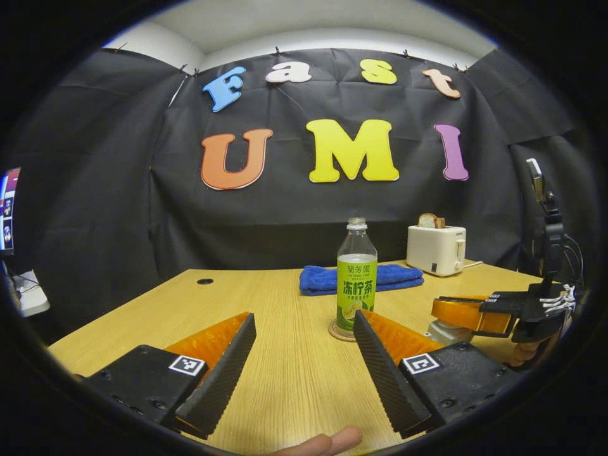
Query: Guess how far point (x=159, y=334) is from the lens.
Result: 0.229 meters from the camera.
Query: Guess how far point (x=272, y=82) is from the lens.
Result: 0.703 meters from the camera.
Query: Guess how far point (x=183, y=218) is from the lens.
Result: 0.683 meters from the camera.
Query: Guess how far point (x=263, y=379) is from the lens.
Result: 0.170 meters from the camera.
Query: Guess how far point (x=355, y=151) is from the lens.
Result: 0.679 meters from the camera.
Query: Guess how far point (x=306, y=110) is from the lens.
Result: 0.684 meters from the camera.
